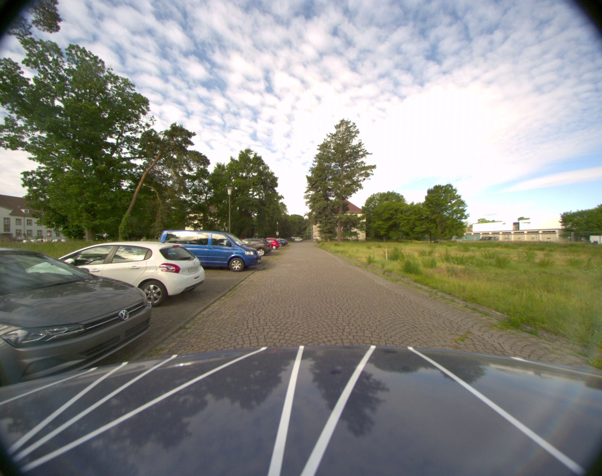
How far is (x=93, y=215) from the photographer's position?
3089cm

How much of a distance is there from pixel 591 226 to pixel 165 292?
131 metres

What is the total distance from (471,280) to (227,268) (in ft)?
32.1

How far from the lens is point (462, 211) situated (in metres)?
38.5

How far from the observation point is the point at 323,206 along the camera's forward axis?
1956 inches

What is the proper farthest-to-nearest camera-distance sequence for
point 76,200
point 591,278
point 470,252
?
point 76,200, point 470,252, point 591,278

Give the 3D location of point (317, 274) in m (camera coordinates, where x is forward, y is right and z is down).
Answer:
(9.65, 0.68, 1.56)

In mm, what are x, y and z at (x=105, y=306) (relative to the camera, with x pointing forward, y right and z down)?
(2850, -2655, 889)

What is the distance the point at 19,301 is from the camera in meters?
2.65

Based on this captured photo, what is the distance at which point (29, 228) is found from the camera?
7513 cm

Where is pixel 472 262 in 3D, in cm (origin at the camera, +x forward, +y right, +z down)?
(1178, 946, 121)

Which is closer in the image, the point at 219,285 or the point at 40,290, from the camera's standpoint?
the point at 40,290

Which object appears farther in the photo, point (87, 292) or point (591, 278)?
point (591, 278)

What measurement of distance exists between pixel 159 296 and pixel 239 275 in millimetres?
5023

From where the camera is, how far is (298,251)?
80.5 ft

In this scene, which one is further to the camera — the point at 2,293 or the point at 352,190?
the point at 352,190

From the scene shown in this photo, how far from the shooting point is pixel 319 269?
11.4 meters

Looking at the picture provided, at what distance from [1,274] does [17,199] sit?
124 m

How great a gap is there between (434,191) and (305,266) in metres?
39.1

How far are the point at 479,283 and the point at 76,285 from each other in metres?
9.96

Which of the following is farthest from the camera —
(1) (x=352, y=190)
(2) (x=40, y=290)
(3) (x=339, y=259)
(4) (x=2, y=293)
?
(1) (x=352, y=190)

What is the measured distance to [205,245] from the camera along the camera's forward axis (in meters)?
9.98

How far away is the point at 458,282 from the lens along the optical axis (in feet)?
23.5
